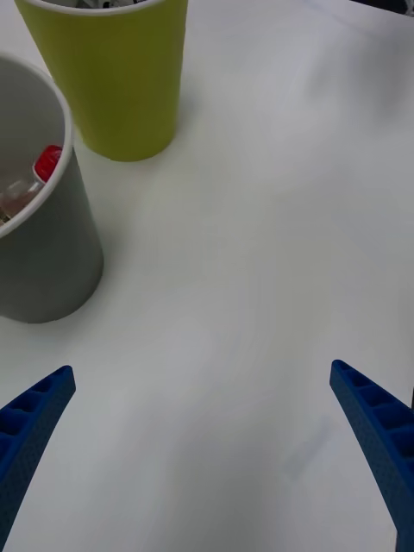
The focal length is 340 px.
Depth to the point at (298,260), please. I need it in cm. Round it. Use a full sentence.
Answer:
The point at (298,260) has a depth from the camera of 48 centimetres.
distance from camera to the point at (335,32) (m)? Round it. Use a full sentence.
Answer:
In this image, the depth of the point at (335,32) is roughly 0.67 metres.
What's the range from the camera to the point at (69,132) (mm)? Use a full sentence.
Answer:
In camera coordinates, the point at (69,132) has a depth of 255 millimetres.
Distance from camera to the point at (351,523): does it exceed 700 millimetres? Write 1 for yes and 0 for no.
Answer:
0
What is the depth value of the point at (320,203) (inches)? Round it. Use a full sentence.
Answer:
The point at (320,203) sits 20 inches from the camera.
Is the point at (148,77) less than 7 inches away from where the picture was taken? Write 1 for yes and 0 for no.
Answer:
0
